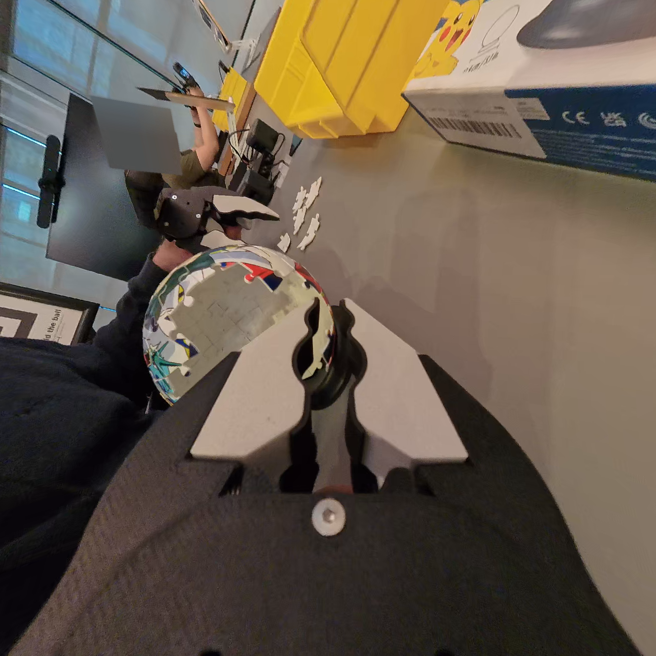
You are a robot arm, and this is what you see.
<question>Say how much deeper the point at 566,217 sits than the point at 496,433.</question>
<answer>1.9 in behind.</answer>
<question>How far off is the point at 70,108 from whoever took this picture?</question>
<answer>Roughly 97.2 in from the viewpoint.</answer>
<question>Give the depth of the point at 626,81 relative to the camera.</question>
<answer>That's 2.9 in.</answer>
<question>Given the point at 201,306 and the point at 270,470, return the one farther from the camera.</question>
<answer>the point at 201,306</answer>
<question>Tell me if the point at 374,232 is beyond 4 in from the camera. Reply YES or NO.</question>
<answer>YES.</answer>
